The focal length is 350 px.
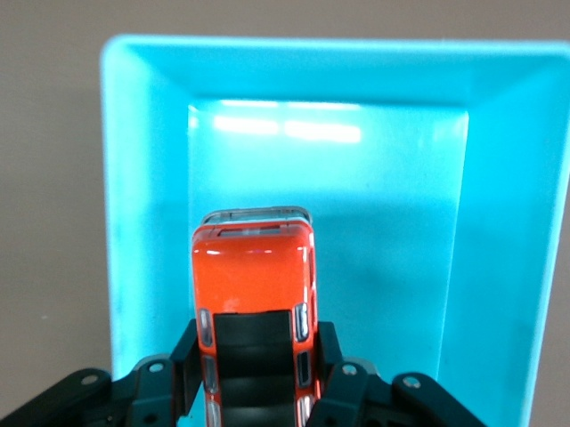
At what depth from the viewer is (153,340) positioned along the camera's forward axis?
0.803 feet

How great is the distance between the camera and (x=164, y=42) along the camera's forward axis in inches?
6.88

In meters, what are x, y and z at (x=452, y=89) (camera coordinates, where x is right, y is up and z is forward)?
(0.107, 0.081, 0.221)

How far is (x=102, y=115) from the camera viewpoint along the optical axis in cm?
28.5

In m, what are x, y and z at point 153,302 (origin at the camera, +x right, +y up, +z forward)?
(-0.094, -0.062, 0.243)

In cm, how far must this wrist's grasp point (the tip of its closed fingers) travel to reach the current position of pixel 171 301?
13.0

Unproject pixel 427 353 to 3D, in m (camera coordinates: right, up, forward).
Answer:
(0.118, -0.117, 0.288)

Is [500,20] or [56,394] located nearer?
[56,394]

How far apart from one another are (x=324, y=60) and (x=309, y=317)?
0.134m

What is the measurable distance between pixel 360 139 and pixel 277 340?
18.9 cm

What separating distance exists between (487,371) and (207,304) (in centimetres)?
19.8

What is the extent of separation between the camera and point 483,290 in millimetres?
233

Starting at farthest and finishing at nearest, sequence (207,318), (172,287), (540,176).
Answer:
(172,287)
(540,176)
(207,318)

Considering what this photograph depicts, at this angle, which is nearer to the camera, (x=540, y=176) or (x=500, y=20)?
(x=540, y=176)

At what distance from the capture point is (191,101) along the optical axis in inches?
10.74

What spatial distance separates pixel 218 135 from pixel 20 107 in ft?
0.565

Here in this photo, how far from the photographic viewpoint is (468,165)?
26.1 centimetres

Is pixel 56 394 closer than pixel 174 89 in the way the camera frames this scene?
Yes

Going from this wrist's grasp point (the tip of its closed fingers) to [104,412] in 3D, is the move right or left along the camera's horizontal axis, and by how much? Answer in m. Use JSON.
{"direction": "left", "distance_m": 0.044}

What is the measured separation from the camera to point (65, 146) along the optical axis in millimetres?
291

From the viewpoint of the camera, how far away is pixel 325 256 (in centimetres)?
28.5

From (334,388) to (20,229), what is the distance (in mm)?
323

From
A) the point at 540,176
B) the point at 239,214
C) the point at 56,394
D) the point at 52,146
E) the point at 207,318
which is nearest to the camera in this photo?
the point at 56,394

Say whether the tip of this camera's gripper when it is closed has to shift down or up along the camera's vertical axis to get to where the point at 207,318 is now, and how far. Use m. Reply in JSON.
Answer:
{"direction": "up", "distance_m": 0.021}

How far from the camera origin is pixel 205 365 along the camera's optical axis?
12.8 cm

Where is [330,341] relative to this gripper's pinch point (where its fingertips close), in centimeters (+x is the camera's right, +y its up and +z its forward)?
(2.8, 1.0, -2.8)

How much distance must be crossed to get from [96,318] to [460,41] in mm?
382
